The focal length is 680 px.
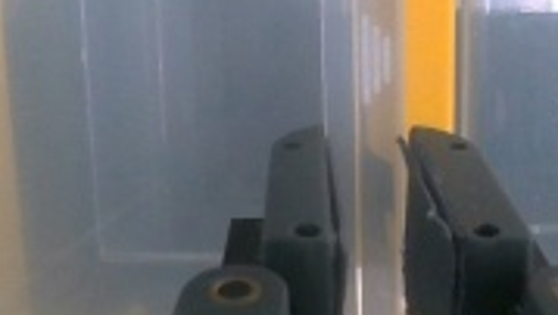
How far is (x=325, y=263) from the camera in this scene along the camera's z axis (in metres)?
0.075

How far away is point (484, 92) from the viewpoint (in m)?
0.182

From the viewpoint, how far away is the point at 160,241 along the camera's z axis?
155 millimetres

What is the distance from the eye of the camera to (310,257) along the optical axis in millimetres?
75

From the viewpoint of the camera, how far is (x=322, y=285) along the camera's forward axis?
0.075 m

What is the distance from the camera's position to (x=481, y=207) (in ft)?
0.257

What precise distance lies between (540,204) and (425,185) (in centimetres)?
11.4

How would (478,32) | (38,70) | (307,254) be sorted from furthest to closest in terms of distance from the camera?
(478,32) → (38,70) → (307,254)

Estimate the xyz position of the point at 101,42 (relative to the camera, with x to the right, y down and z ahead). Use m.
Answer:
(-0.037, -0.025, 0.145)

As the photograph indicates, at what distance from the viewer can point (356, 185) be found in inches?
3.68

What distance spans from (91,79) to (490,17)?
104mm

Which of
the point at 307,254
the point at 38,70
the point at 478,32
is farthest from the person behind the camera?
the point at 478,32

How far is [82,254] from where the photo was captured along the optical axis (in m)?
0.151

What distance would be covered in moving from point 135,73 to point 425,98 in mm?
64

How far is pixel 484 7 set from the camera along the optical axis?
179 mm

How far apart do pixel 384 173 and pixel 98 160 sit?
0.079 metres

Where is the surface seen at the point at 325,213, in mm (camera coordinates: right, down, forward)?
(6, 7, 80)

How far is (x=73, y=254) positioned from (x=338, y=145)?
3.12 inches

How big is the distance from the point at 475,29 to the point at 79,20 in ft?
0.335

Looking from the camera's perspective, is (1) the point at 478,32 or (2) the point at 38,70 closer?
(2) the point at 38,70

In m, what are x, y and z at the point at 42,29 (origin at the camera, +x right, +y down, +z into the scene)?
(-0.046, -0.025, 0.135)

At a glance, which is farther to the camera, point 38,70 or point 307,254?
point 38,70
